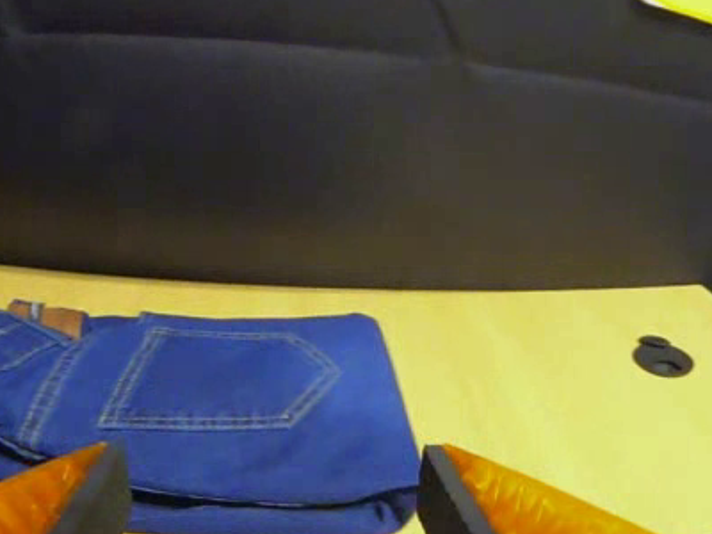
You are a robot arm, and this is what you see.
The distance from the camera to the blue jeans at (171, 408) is 30 cm.
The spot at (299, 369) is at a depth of 35 cm.
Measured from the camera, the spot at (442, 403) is 36 cm away.
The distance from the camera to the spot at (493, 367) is 40 cm.
